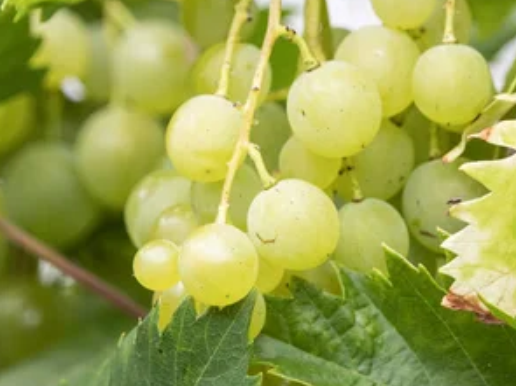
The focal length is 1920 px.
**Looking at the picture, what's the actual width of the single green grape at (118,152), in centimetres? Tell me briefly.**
roughly 1.9 cm

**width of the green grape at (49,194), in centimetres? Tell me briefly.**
About 1.6 cm, judging by the image.

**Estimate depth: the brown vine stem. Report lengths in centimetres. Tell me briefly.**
Maybe 35.4 cm.

